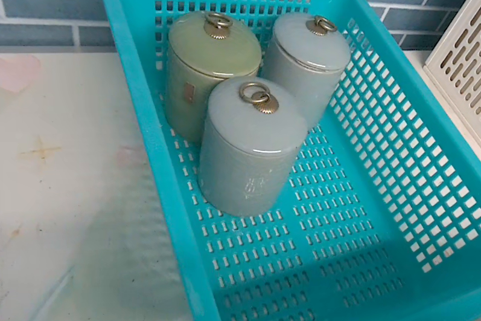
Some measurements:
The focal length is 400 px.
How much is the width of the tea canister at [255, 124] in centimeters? 7.5 cm
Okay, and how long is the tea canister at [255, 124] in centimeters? 11.2 cm
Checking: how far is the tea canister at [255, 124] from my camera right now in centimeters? 30.6 cm
